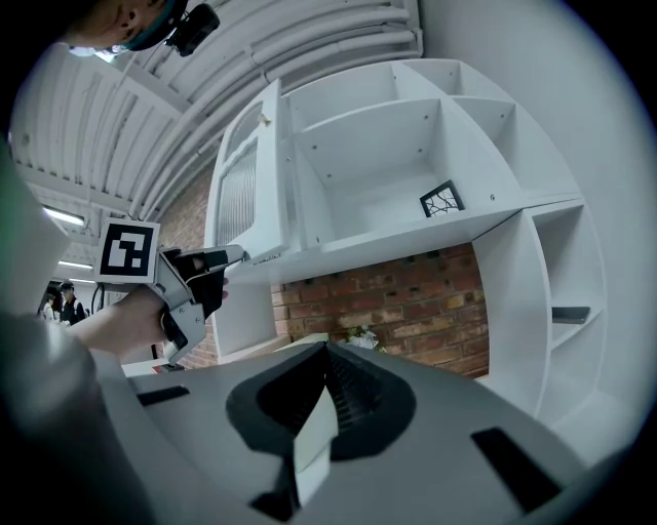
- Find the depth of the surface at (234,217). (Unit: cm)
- 31.2 cm
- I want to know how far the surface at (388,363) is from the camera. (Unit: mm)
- 72 mm
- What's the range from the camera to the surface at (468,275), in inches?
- 15.8 in
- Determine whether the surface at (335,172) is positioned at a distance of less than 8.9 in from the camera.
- no
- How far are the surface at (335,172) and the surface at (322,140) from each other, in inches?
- 5.2 in
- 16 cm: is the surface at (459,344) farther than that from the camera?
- yes
